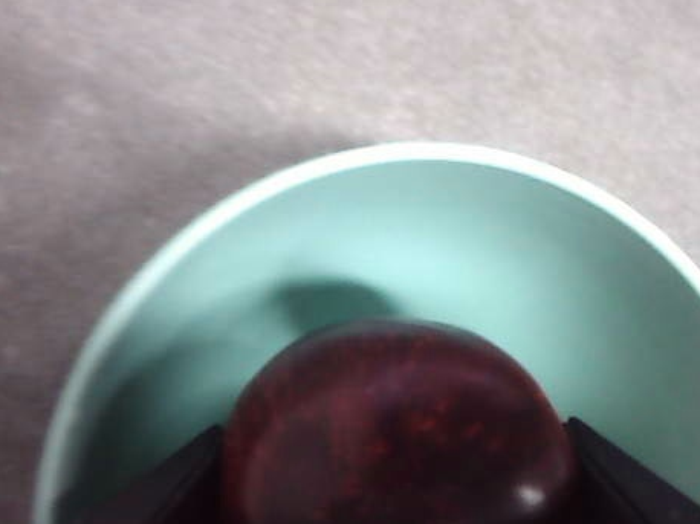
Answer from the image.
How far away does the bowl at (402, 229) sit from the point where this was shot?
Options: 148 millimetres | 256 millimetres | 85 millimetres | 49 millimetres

148 millimetres

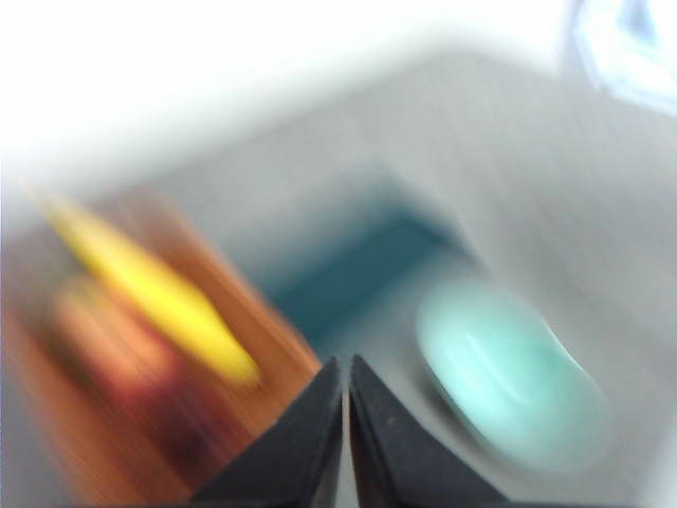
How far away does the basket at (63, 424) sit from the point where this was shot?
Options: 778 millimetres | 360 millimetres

360 millimetres

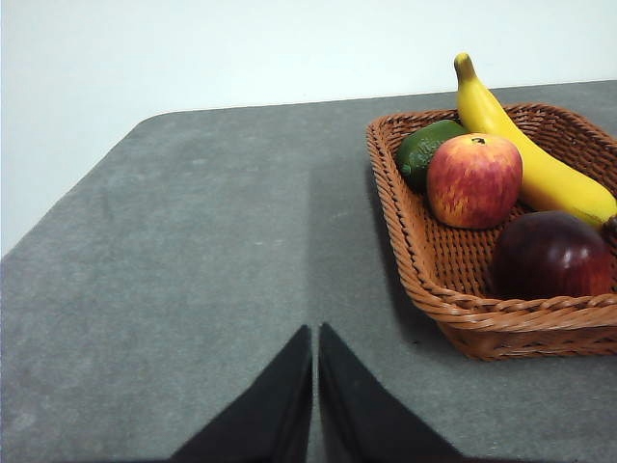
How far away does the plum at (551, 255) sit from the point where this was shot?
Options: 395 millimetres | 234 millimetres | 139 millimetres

234 millimetres

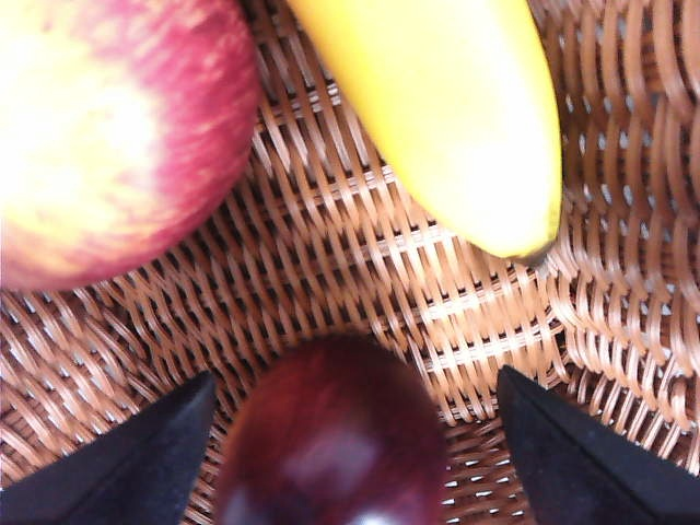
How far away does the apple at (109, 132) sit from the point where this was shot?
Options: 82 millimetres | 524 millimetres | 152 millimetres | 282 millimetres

82 millimetres

